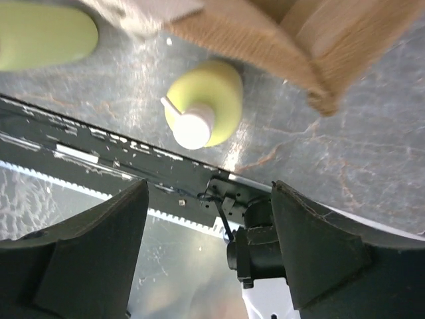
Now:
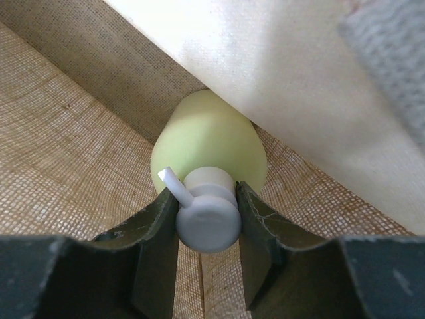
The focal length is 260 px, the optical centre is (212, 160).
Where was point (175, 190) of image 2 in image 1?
moved
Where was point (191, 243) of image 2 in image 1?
moved
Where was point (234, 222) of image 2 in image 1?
moved
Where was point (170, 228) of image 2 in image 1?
on the gripper
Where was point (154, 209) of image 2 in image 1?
on the gripper
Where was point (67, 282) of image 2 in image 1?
on the gripper
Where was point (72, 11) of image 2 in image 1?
out of view
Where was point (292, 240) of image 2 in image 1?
on the gripper
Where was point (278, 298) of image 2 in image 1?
on the gripper
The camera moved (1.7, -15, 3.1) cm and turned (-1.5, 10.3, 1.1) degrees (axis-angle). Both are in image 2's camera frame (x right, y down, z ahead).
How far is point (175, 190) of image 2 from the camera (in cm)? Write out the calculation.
Same point in image 1: it moved, so can't triangulate
Depth by eye ≈ 10.9 cm
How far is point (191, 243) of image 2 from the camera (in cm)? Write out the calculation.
Same point in image 1: it moved, so can't triangulate
Depth by eye ≈ 11.4 cm
